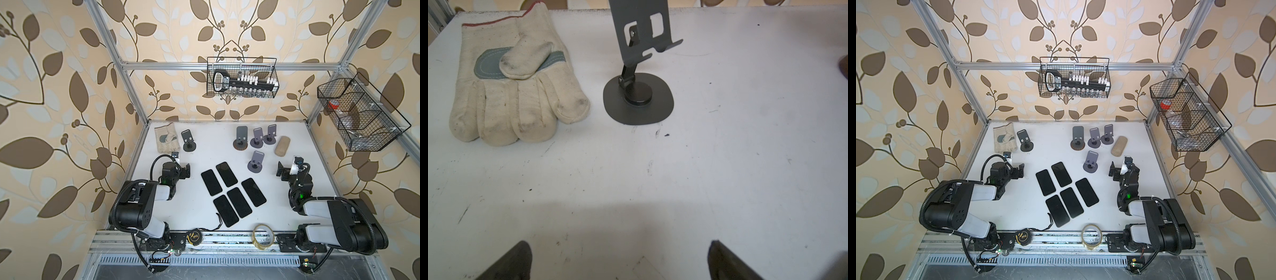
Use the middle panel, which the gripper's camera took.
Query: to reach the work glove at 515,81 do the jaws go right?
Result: No.
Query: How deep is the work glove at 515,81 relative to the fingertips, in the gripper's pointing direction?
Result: 15.1 cm.
